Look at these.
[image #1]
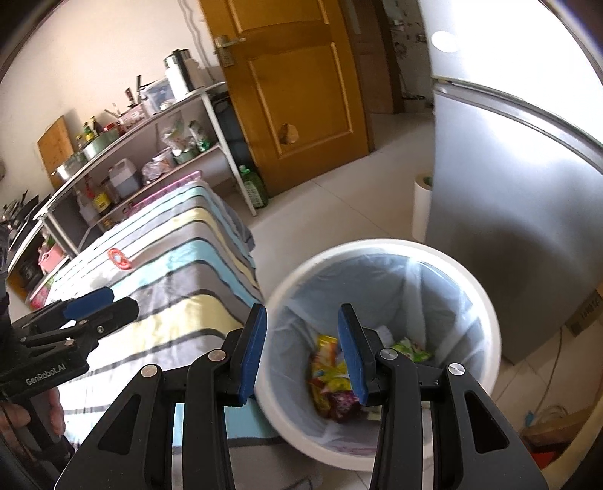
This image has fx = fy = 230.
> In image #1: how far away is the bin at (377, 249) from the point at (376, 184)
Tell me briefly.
I get 41.4 inches.
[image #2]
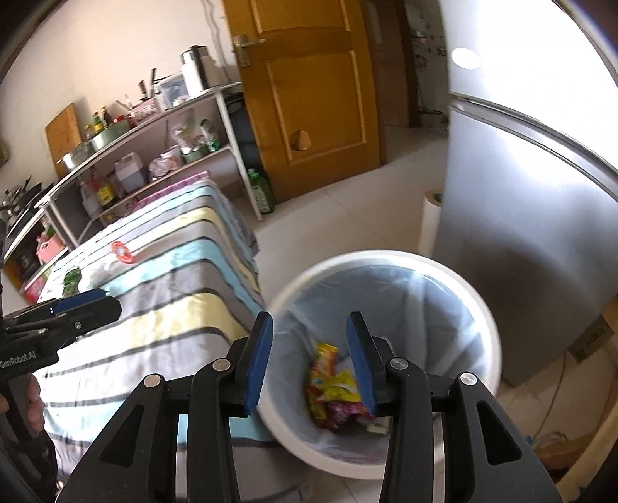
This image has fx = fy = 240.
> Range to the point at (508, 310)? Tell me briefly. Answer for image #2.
The depth is 15.2 inches.
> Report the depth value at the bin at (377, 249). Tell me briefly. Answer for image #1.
It's 10.4 inches away.
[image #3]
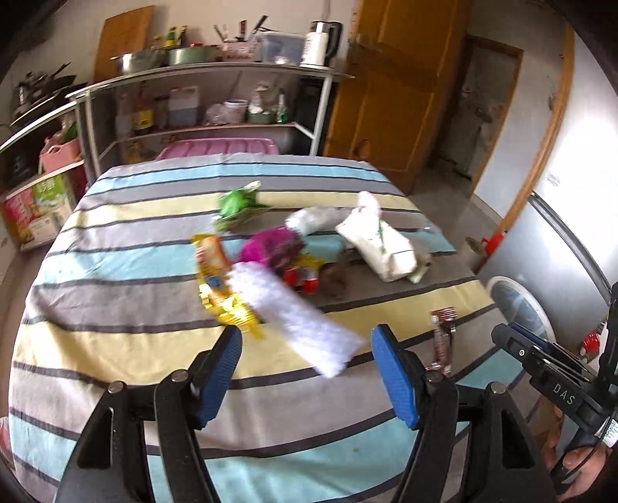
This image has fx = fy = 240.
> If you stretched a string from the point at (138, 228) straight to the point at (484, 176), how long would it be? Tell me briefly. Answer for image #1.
It comes to 27.4 inches.
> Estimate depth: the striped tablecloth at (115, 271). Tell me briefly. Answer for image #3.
I'd estimate 7.2 inches.
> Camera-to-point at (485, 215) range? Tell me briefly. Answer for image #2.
Around 15.2 inches.
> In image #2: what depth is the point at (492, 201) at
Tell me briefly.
About 13.9 inches from the camera.
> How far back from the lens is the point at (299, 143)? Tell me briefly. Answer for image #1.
Somewhere near 47.3 inches.
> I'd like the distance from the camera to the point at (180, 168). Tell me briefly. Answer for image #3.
13.6 inches.
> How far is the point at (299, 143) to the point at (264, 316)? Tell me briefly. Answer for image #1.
Approximately 50.1 inches.
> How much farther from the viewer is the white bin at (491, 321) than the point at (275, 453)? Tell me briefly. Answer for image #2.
Just about 1.1 inches.
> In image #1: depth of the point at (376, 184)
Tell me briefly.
Estimated at 46.8 inches.
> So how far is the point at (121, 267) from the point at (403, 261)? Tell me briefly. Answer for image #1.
Around 15.5 inches.
